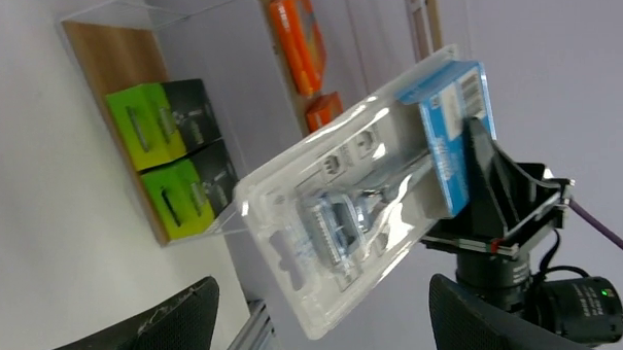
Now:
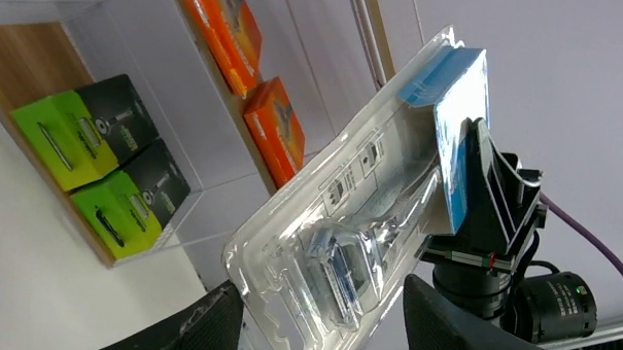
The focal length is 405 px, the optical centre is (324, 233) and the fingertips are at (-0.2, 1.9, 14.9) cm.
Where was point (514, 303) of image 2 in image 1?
[537, 302]
